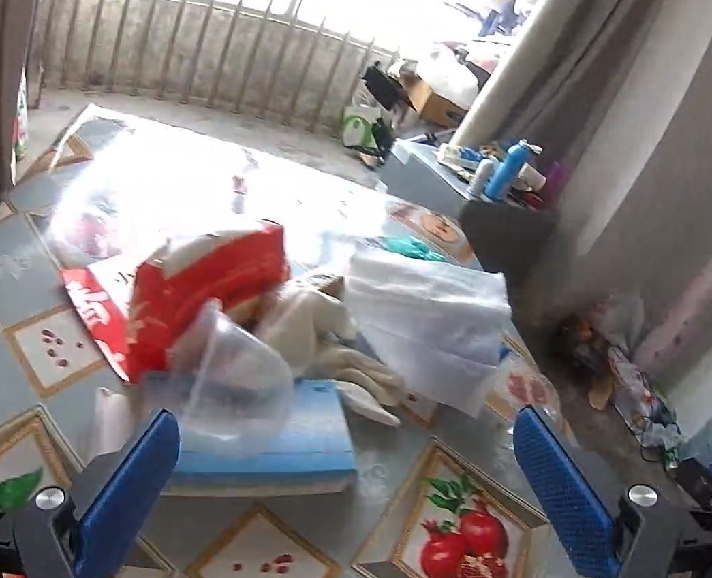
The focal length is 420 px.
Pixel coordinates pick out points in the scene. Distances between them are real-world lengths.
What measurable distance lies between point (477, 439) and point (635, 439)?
131.0 centimetres

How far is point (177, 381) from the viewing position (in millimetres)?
239

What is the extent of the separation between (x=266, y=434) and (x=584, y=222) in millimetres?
1473

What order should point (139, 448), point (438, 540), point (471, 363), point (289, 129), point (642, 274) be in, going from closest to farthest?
point (139, 448), point (438, 540), point (471, 363), point (642, 274), point (289, 129)

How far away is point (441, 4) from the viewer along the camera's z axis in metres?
1.92

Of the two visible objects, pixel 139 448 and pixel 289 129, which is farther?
pixel 289 129

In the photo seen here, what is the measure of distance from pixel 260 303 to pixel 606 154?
4.843 ft

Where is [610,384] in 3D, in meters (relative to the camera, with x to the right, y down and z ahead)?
(0.918, 0.340, 1.281)

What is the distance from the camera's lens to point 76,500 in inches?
2.47

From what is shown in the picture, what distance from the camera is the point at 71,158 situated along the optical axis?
1.383 feet

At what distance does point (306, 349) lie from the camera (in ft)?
0.96

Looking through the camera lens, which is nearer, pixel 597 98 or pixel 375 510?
pixel 375 510

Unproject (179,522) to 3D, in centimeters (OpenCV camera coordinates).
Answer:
(-10.2, 13.5, 20.1)

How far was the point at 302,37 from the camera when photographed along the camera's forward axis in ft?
6.34

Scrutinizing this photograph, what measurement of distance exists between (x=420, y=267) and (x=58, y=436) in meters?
0.31

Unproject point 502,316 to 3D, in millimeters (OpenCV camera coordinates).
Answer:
(127, 23, 348)

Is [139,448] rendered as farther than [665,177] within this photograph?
No

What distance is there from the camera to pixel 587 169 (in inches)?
53.55

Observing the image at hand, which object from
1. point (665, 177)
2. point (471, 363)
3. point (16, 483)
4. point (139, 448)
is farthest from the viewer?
point (665, 177)

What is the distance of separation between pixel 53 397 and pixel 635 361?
184.3 centimetres

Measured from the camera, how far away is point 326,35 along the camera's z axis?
6.409 feet

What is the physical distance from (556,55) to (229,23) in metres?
1.57

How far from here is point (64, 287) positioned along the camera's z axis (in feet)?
0.94
